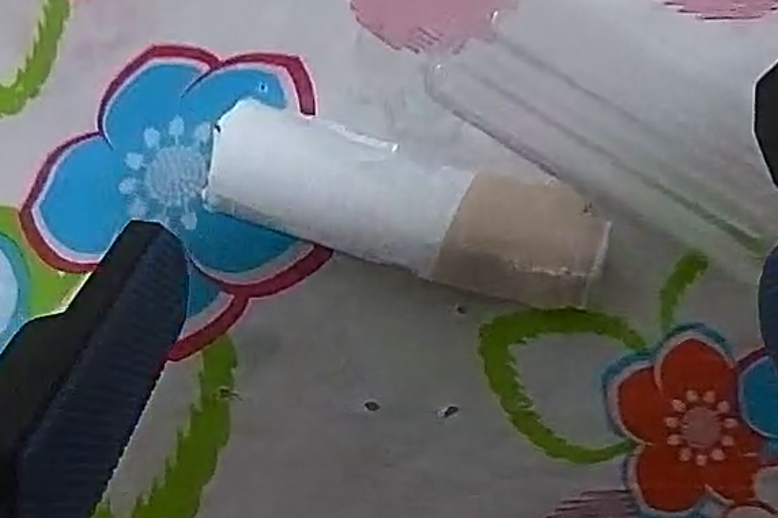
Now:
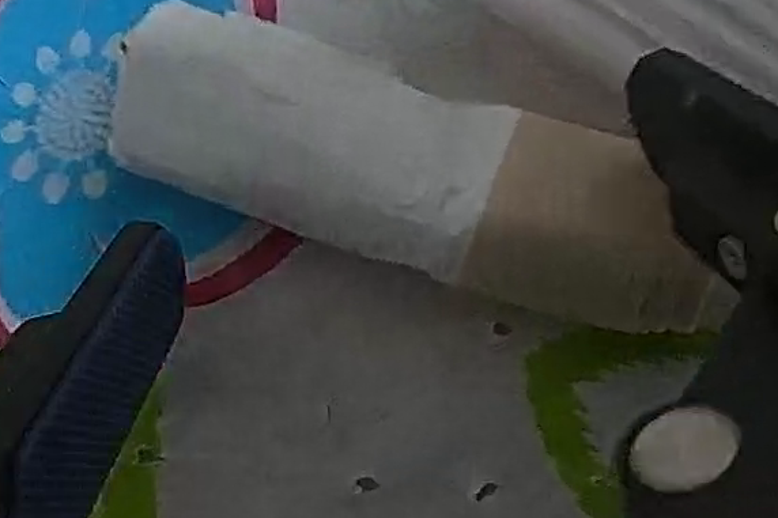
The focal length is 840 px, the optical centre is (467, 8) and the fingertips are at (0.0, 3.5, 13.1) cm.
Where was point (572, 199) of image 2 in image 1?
[516, 225]
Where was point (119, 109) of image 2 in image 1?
[213, 171]
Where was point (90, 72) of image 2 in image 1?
[183, 147]
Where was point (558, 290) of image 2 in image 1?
[505, 283]
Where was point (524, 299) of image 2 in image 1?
[480, 289]
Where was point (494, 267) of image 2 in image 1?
[459, 269]
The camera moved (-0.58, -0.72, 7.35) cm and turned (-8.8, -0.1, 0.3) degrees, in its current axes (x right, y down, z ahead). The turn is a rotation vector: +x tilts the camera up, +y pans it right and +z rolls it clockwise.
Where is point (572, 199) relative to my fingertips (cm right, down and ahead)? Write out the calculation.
Same point in image 1: (516, 225)
Lens distortion: small
With the camera's turn undone = (516, 225) rotated by (8.8, 0.1, -0.3) degrees = (517, 91)
Shift in y = 91 - 199 = -108 px
Pixels from centre = 91 - 8 = 83 px
Depth = (focal length · move down - pixels from centre · move ahead) / shift = (840 · (-0.72) - 83 · 7.35) / (-108) = (-604.8 - 610.05) / (-108) = -1214.85 / (-108) = 11.2 cm
Right of the camera = (x - centre x) · depth / focal length = (572 - 467) · 11.2 / 840 = 1.4 cm
Down from the camera = (y - centre y) · depth / focal length = (199 - 8) · 11.2 / 840 = 2.5 cm
From the fingertips = (right, down, depth) - fingertips = (1.4, 2.5, 11.2) - (0.0, 3.5, 13.1) = (1.4, -1.0, -1.9) cm
Between the fingers? maybe
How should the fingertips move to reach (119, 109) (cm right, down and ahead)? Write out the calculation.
Same point in image 1: (213, 171)
Lens distortion: large, but it mostly cancels out here
With the camera's turn undone = (213, 171) rotated by (8.8, 0.1, -0.3) degrees = (220, 41)
Shift in x = 220 - 119 = 101 px
Pixels from centre = 220 - 467 = -247 px
Depth = (focal length · move right - pixels from centre · move ahead) / shift = (840 · (-0.58) - (-247) · 7.35) / 101 = (-487.2 - (-1815.45)) / 101 = 1328.25 / 101 = 13.2 cm
Right of the camera ≈ -5.9 cm
Down from the camera ≈ 1.7 cm
From the fingertips = (right, down, depth) - fingertips = (-5.9, 1.7, 13.2) - (0.0, 3.5, 13.1) = (-5.9, -1.8, 0.1) cm
Between the fingers? no
